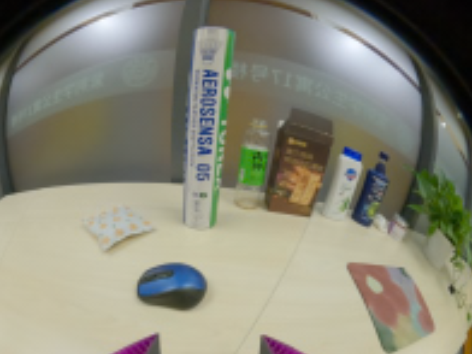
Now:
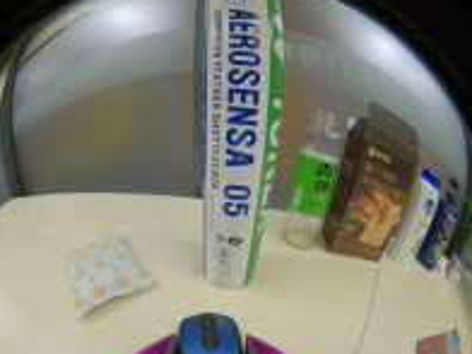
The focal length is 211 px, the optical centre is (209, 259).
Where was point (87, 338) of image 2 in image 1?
[112, 261]
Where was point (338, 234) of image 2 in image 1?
[273, 198]
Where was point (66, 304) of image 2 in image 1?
[91, 247]
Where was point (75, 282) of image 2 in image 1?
[100, 230]
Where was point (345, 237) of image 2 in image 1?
[278, 199]
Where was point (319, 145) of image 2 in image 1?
[255, 141]
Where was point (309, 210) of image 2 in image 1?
[250, 182]
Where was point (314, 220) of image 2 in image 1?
[255, 190]
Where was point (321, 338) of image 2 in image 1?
[262, 252]
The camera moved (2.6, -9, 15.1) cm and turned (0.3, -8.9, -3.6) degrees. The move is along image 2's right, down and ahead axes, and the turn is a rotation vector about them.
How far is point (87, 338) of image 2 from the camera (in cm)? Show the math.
In image 1: (112, 261)
Lens distortion: too large to triangulate
Estimated depth ~ 19.1 cm
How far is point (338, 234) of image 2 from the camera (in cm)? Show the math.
In image 1: (273, 198)
Lens distortion: too large to triangulate
Estimated depth ~ 27.9 cm
